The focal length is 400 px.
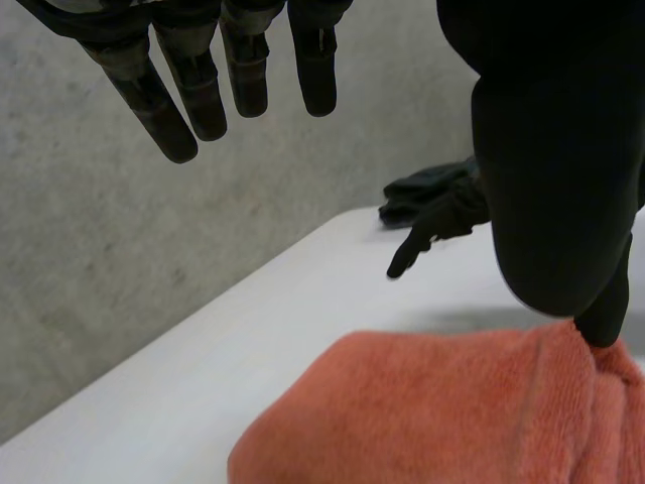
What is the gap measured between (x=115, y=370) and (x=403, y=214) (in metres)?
0.52

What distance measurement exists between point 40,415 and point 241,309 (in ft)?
1.01

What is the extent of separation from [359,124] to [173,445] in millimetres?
871

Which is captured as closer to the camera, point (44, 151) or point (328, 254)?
point (44, 151)

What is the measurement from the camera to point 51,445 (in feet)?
1.51

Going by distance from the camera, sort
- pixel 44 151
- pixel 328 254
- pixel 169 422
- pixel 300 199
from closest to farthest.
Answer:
pixel 169 422, pixel 44 151, pixel 328 254, pixel 300 199

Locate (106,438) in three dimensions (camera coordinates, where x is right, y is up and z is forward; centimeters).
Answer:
(-23.8, -21.2, 43.0)

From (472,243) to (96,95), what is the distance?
0.60m

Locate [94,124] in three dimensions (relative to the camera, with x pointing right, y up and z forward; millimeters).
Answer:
(-350, 185, 600)

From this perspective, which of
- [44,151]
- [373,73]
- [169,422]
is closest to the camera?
[169,422]

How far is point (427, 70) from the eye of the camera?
50.88 inches

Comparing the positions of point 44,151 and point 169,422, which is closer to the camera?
point 169,422

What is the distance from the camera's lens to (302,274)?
2.239ft

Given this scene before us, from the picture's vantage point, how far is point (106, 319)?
2.002 feet

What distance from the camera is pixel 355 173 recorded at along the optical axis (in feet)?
3.37

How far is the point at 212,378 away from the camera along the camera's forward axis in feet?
1.54

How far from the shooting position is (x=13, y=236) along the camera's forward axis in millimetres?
529

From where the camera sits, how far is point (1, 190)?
521mm

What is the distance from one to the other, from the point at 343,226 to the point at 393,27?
0.69 metres

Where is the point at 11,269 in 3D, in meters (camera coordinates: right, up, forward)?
(-0.420, -0.033, 0.527)

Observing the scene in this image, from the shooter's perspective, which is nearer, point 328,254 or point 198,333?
point 198,333

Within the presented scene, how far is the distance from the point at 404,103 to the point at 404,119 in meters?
0.05

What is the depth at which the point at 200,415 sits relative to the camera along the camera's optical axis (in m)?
0.40
